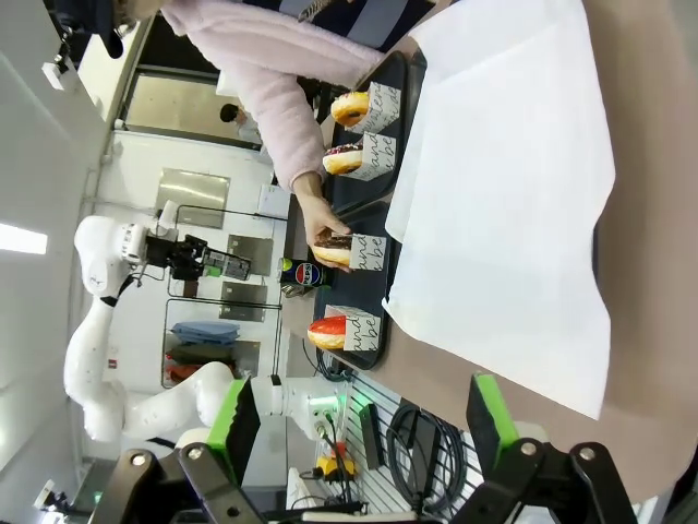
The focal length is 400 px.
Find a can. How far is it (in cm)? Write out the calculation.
Pixel: (303, 273)
Endpoints: (279, 270), (327, 275)
Size in the image = sqrt((327 - 279)^2 + (275 - 270)^2) = 48 px
Actual size: about 10.1 cm
Depth = focal length * actual size / size in the image = 400 * 10.1 / 48 = 84.2 cm
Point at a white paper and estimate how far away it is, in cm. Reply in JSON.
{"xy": [513, 163], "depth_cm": 34.9}
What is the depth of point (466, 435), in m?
0.582
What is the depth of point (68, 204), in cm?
228.0
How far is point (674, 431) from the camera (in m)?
0.181
